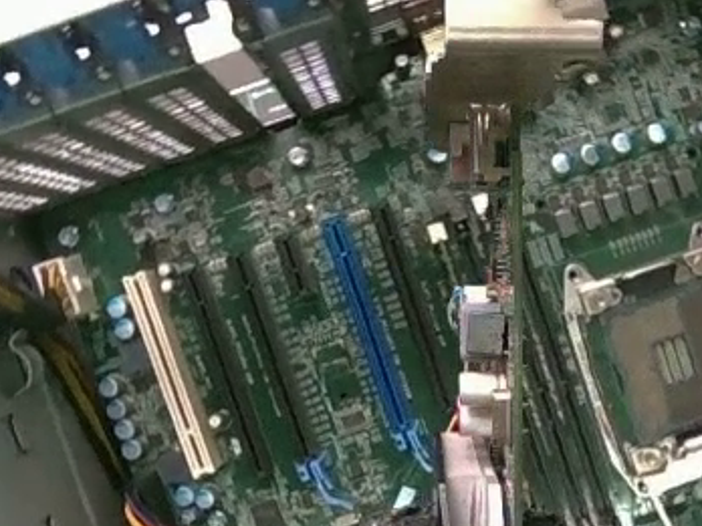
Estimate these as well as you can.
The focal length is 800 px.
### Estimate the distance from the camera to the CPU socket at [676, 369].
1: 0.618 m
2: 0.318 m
2

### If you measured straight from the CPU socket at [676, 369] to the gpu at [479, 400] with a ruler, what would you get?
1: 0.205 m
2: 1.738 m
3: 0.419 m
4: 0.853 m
1

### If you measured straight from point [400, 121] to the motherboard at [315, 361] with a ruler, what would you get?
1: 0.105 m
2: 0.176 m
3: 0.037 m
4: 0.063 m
1

